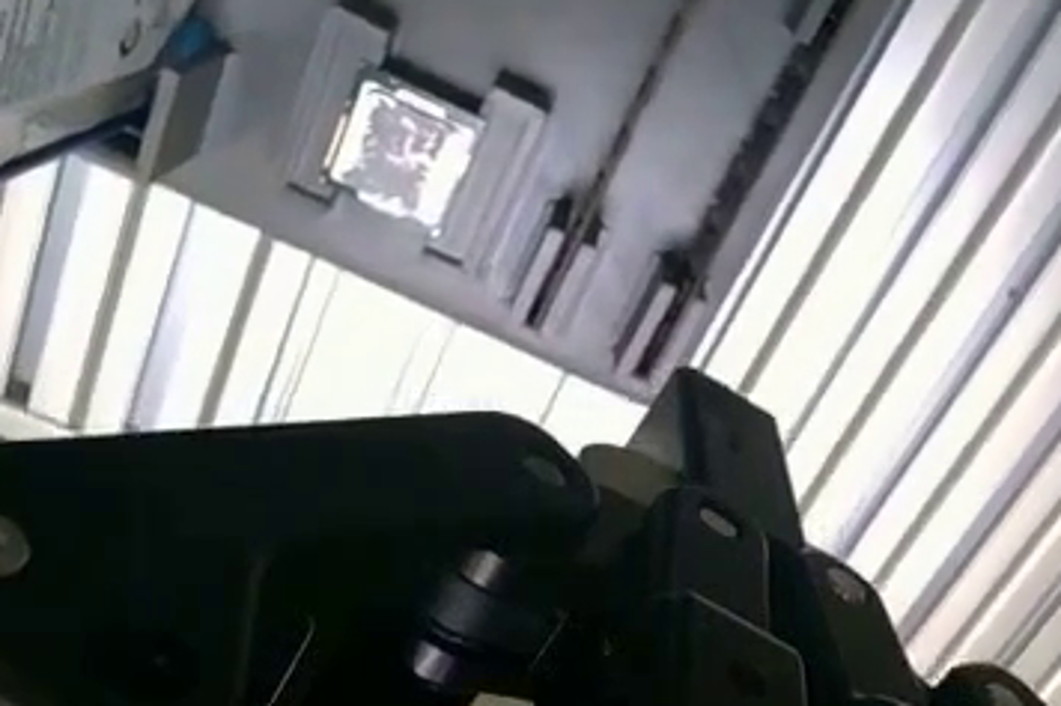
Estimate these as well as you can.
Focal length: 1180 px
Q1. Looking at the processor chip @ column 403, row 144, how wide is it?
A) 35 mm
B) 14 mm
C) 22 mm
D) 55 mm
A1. A

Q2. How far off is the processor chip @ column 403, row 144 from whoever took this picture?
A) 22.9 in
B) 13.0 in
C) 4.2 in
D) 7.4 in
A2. B

